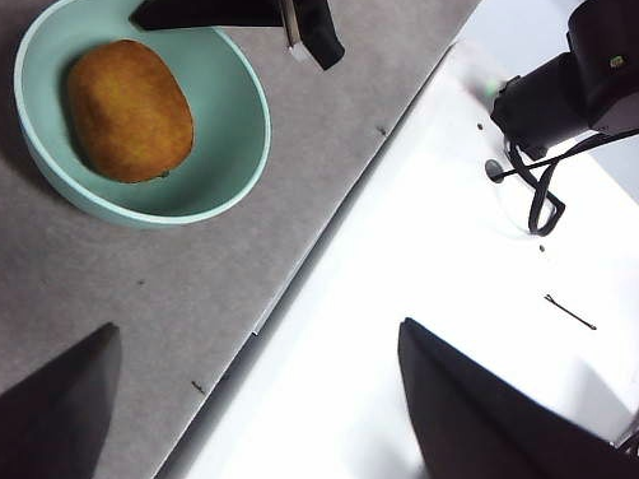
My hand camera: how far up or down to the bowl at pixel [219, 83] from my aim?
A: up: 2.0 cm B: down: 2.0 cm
A: up: 2.0 cm
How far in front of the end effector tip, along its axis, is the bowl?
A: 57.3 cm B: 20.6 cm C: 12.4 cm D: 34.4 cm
B: 20.6 cm
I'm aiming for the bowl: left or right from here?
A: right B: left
B: left
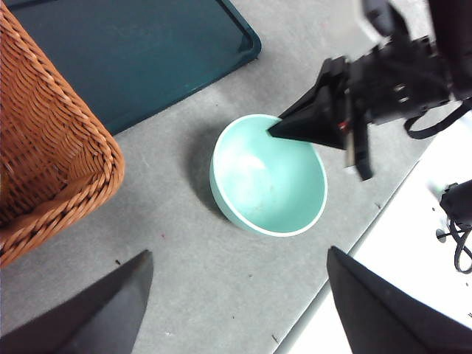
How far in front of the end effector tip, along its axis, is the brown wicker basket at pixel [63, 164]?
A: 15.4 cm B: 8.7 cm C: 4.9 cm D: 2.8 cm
A: 15.4 cm
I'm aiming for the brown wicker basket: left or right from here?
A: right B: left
B: left
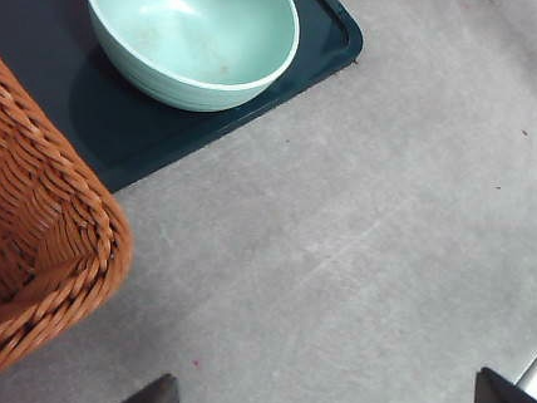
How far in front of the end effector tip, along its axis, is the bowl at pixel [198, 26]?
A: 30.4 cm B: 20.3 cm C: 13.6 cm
A: 30.4 cm
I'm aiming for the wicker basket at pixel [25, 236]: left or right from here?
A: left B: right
A: left
